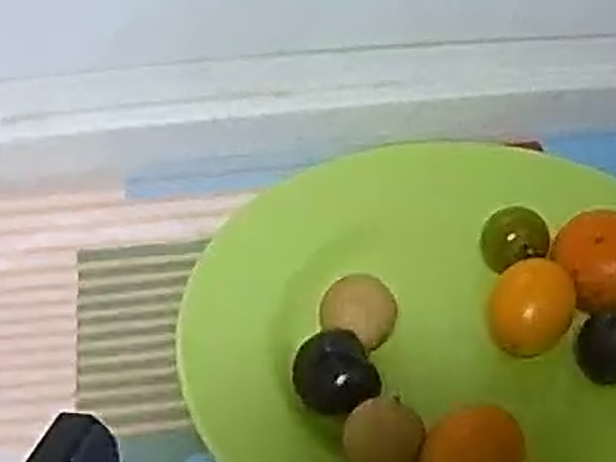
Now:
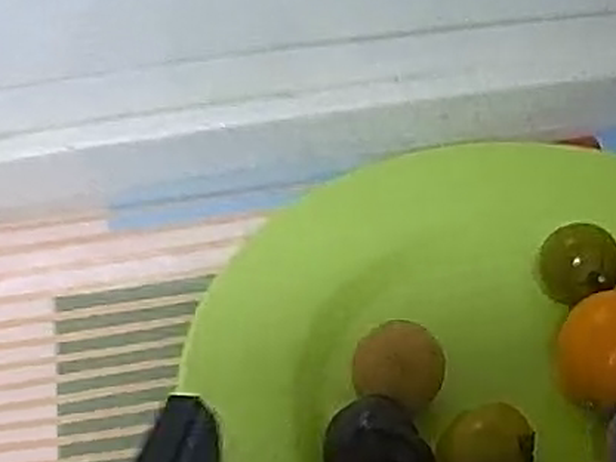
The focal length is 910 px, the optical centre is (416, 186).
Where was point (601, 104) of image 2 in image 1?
[546, 114]
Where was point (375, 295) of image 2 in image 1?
[343, 257]
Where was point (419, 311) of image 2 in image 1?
[379, 269]
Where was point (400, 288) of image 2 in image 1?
[366, 254]
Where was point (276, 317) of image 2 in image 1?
[261, 270]
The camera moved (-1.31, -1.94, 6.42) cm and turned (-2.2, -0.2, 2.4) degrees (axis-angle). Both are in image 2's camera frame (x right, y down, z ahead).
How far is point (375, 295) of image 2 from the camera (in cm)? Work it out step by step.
In image 1: (343, 257)
Lens distortion: small
Without the rotation = (343, 257) rotated by (2.2, 0.2, -2.4) degrees = (349, 225)
Disparity in y = 225 - 295 = -70 px
Pixels from centre = 225 - 186 = 39 px
Depth = (focal length * move down - pixels from centre * move ahead) / disparity = (910 * (-1.94) - 39 * 6.42) / (-70) = (-1765.4 - 250.38) / (-70) = -2015.78 / (-70) = 28.8 cm
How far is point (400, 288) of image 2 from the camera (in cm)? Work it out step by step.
In image 1: (366, 254)
Lens distortion: small
Without the rotation = (366, 254) rotated by (2.2, 0.2, -2.4) degrees = (371, 221)
Disparity in y = 221 - 288 = -67 px
Pixels from centre = 221 - 186 = 35 px
Depth = (focal length * move down - pixels from centre * move ahead) / disparity = (910 * (-1.94) - 35 * 6.42) / (-67) = (-1765.4 - 224.7) / (-67) = -1990.1 / (-67) = 29.7 cm
